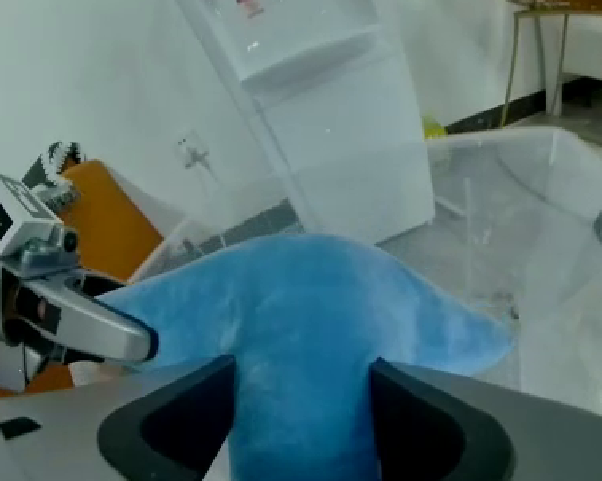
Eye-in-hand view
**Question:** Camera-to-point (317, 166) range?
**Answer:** 43.4 centimetres.

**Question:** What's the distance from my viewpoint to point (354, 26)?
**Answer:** 31.2 centimetres.

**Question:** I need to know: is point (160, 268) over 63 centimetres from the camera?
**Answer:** No.

